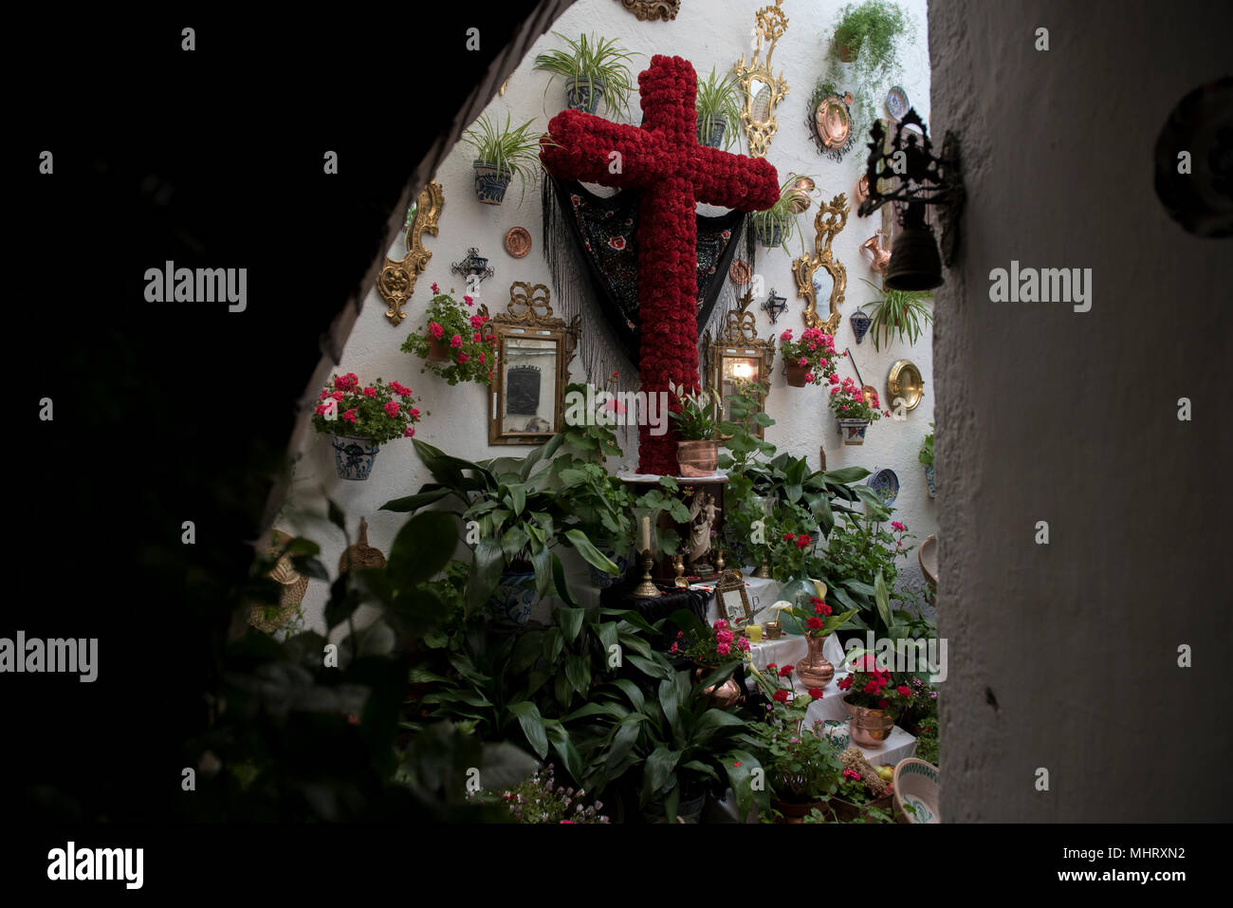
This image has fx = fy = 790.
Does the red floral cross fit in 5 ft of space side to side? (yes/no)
yes
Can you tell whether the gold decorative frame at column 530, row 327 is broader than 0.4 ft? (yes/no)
yes
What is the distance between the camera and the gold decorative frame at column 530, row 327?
10.2 ft
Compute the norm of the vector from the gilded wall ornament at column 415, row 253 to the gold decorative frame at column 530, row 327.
1.7 ft
